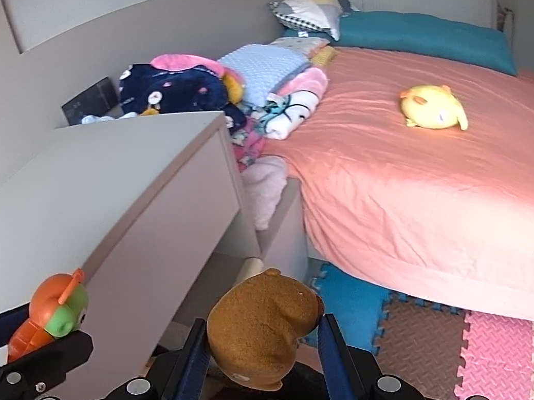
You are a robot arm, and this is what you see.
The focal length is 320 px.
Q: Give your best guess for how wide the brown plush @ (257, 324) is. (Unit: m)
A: roughly 0.032 m
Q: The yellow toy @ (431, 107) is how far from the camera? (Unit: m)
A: roughly 0.764 m
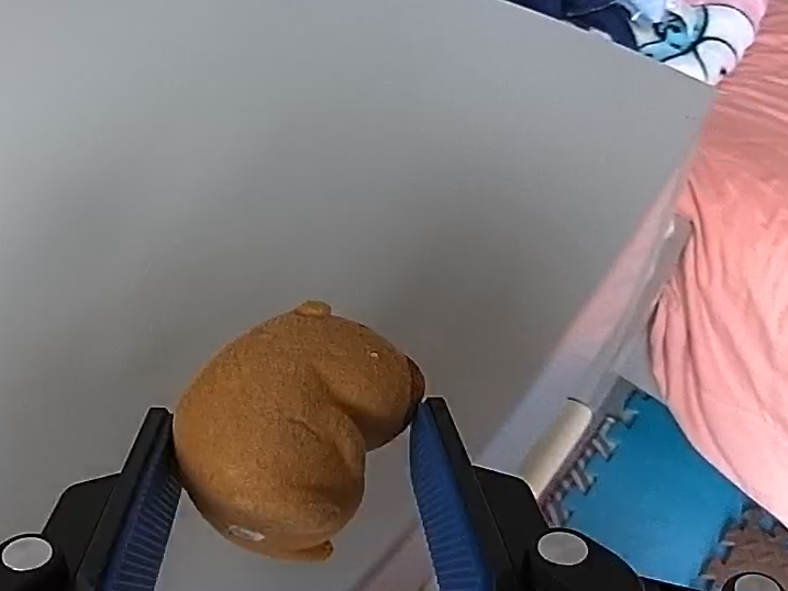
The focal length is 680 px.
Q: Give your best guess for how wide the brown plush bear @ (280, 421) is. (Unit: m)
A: roughly 0.031 m
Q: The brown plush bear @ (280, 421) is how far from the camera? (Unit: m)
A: roughly 0.102 m
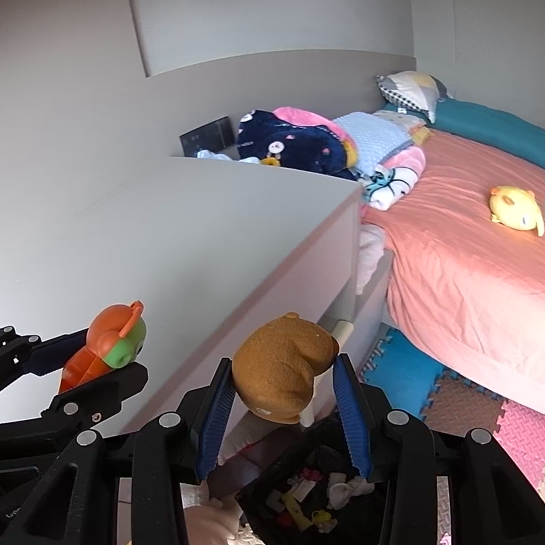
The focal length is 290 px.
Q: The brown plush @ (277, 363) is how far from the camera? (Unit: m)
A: roughly 0.104 m
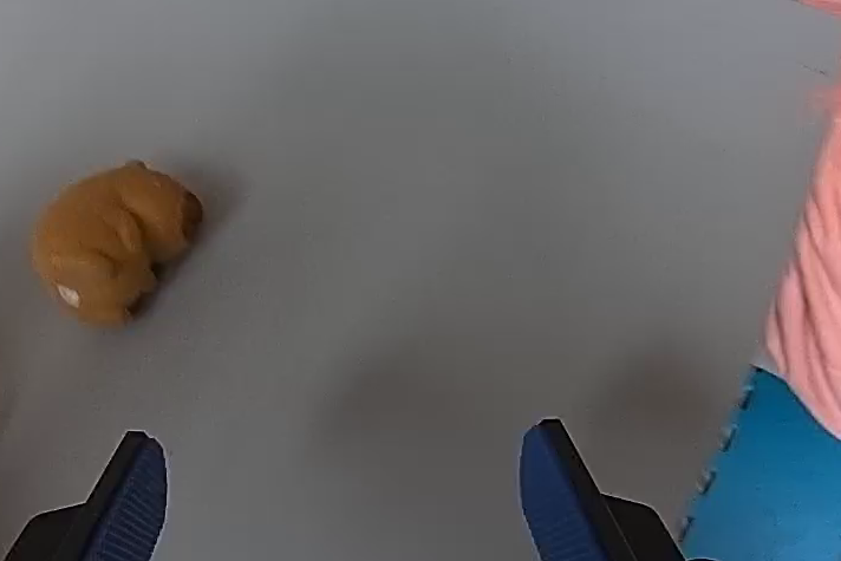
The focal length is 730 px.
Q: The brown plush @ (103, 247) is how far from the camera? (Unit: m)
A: roughly 0.172 m
